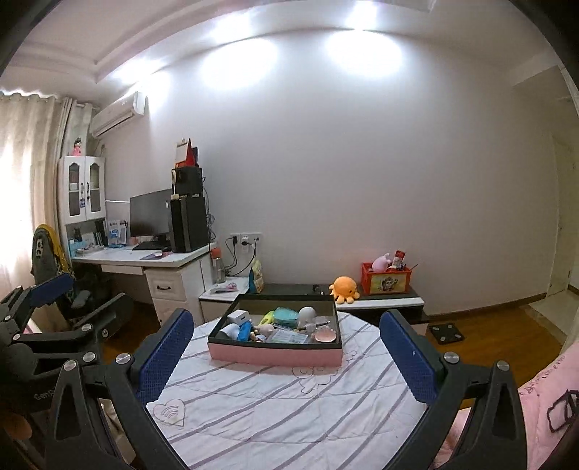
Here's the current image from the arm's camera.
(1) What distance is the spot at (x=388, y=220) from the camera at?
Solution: 1.46 meters.
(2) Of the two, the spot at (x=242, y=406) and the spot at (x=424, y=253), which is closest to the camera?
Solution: The spot at (x=242, y=406).
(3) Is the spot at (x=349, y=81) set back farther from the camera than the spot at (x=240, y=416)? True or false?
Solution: True.
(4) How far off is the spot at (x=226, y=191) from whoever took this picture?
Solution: 1.60 meters.
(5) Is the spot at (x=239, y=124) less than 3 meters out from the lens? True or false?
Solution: True.
